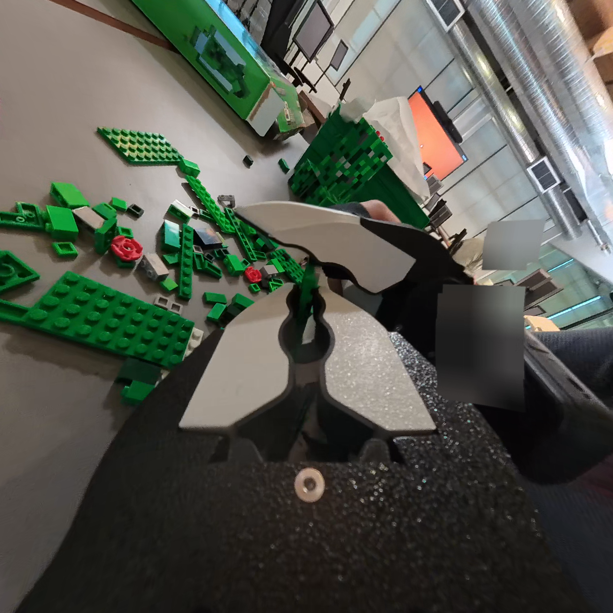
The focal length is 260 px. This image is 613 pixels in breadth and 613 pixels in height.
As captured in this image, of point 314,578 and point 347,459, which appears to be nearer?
point 314,578

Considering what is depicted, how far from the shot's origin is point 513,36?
361.4 cm

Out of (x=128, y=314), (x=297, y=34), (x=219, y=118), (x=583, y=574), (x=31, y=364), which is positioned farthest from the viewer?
(x=297, y=34)

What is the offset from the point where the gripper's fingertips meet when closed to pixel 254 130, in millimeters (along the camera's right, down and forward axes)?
(-94, -305, 315)

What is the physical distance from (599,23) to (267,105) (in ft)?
18.825

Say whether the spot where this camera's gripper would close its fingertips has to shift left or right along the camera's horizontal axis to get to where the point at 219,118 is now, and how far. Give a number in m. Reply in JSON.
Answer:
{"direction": "left", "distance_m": 0.128}

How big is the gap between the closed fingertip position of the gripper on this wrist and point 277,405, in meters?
0.084

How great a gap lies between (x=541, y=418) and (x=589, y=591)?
183mm

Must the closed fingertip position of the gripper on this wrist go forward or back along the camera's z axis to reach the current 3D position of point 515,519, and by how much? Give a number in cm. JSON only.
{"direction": "back", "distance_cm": 9.5}

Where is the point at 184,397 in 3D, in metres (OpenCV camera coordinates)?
(-0.033, 0.025, 0.070)

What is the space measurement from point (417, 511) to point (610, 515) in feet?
0.883

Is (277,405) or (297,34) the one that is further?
(297,34)

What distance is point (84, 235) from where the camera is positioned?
147mm

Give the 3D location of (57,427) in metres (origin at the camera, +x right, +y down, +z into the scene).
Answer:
(-0.096, 0.047, 0.100)

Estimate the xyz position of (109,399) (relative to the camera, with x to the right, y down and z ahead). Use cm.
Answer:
(-8.8, 4.2, 11.5)

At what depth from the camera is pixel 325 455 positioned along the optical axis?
17.8 centimetres

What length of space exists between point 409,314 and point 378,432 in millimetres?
102

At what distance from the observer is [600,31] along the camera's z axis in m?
3.319

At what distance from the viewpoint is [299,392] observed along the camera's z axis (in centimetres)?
19.6

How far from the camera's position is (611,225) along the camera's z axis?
14.656 feet

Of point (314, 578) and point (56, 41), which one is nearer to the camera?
point (314, 578)

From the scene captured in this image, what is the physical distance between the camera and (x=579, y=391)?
0.102 m

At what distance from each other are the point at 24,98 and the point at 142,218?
10.0cm

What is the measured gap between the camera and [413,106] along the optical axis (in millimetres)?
4738

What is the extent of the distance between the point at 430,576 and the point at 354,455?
0.509 ft

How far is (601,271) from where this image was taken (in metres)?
4.691

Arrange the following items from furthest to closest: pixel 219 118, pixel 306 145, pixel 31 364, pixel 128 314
pixel 306 145
pixel 219 118
pixel 128 314
pixel 31 364
